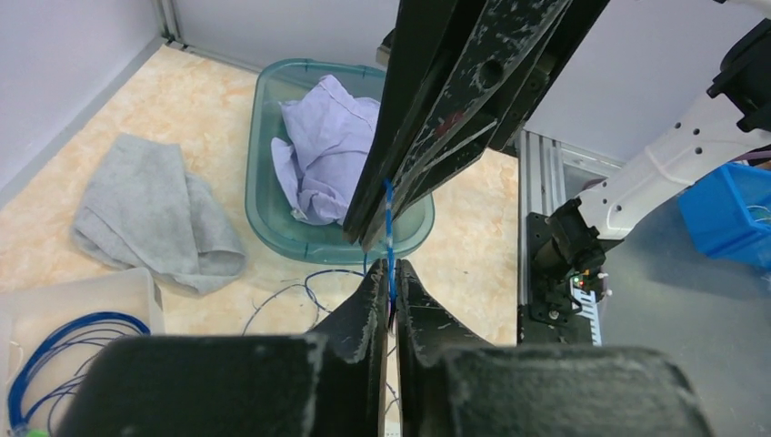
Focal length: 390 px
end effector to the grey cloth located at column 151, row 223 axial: 23 cm
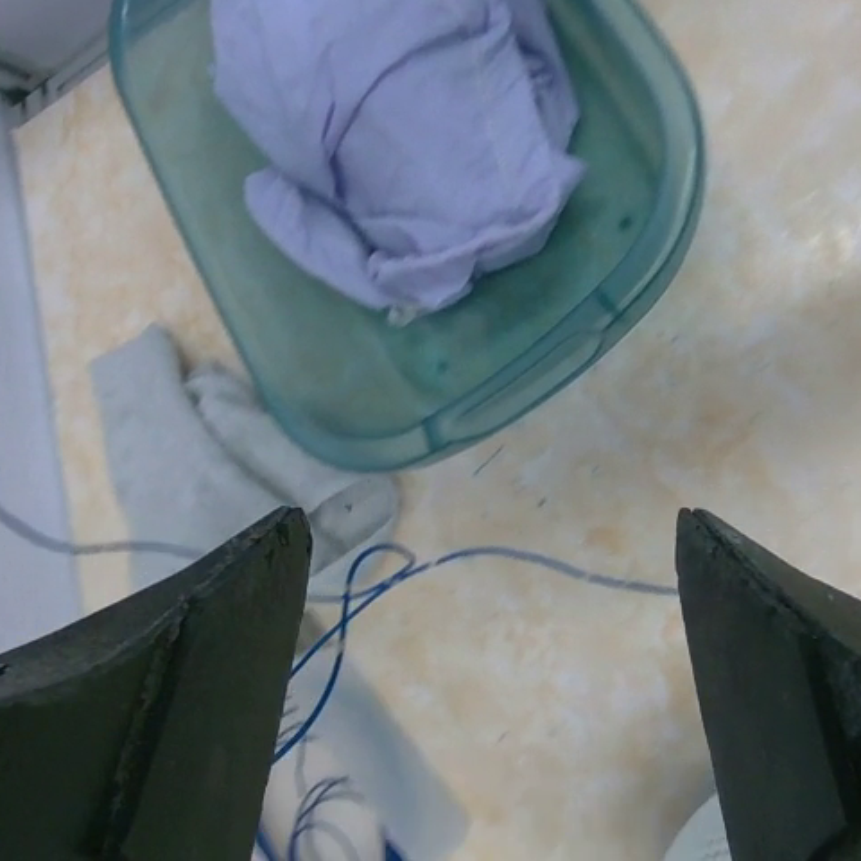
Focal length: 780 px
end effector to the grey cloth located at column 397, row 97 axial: 27 cm
